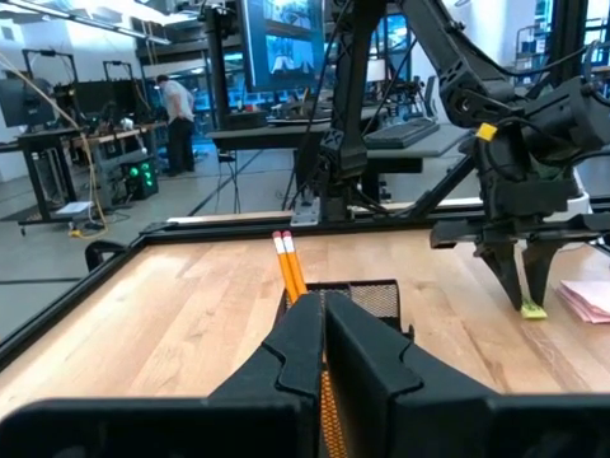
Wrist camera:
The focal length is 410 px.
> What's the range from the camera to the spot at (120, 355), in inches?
16.9 inches
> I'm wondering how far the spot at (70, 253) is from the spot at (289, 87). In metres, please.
2.660 metres
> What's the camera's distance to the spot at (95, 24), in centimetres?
478.9 centimetres
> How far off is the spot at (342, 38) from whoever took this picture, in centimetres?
62.6 centimetres
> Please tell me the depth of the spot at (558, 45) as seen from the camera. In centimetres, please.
64.3 centimetres
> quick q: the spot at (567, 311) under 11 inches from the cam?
No
